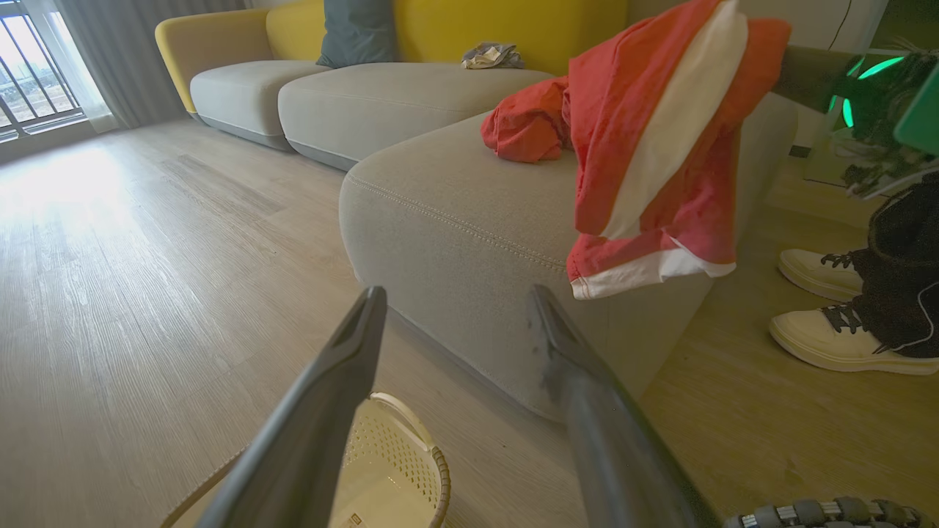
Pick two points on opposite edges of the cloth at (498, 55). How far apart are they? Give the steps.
Real size ~ 19.4 cm
Edges: (463, 55), (520, 55)
Apparent size = 520 - 463 = 57 px
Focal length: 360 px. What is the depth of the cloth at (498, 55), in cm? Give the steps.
Distance = focal length * real size / apparent size = 360 * 19.4 / 57 = 122.5 cm
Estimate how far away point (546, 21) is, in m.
1.18
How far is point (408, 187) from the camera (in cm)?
53.2
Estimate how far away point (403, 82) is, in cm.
114.5
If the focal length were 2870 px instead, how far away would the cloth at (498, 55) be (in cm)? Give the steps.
Distance = focal length * real size / apparent size = 2870 * 19.4 / 57 = 976.8 cm
